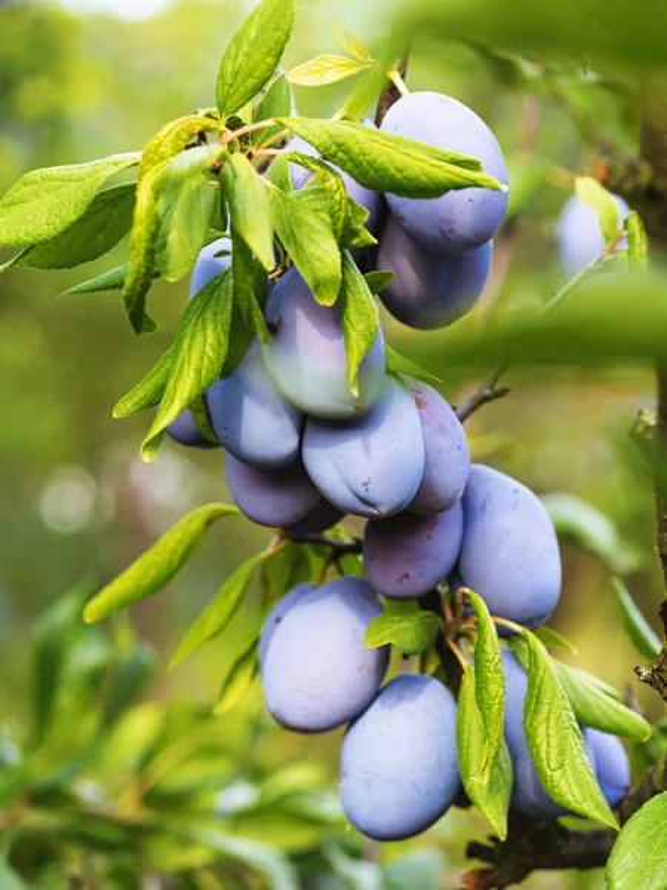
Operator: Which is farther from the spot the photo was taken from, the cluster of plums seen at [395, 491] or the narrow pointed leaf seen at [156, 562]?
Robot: narrow pointed leaf
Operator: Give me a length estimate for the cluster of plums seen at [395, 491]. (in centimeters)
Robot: 20.8
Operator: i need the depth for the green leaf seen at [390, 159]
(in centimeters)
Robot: 35.8
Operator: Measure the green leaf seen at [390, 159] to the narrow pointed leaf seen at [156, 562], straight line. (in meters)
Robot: 0.181
